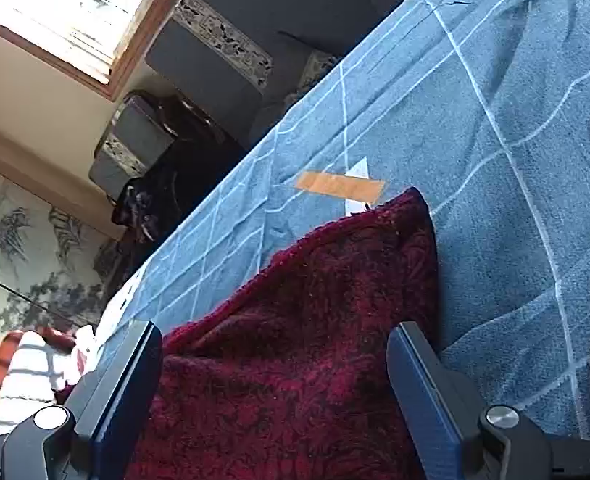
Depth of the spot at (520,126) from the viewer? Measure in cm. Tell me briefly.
In this image, the depth of the spot at (520,126) is roughly 22 cm.
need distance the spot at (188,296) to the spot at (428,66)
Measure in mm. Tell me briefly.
The distance separating the spot at (188,296) and the spot at (428,66) is roughly 375 mm.
